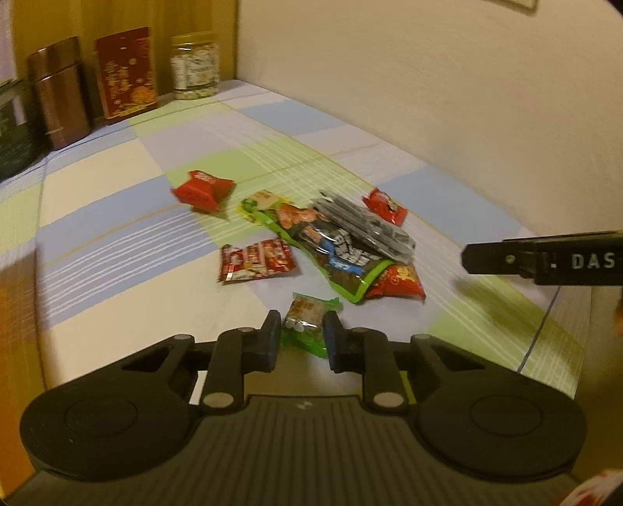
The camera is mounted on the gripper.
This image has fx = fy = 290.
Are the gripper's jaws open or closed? Partly open
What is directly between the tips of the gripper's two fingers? A small green-wrapped snack
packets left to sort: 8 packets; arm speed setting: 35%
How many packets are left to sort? 8 packets
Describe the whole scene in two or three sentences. A black gripper reaches over a table covered with a pastel checked cloth, where several wrapped snacks in red, green and silver packaging lie in a loose group. Jars and other containers stand at the far end of the table, and a pale wall runs along the right side. Part of another black device pokes in from the right edge.
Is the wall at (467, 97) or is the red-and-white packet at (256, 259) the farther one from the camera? The wall
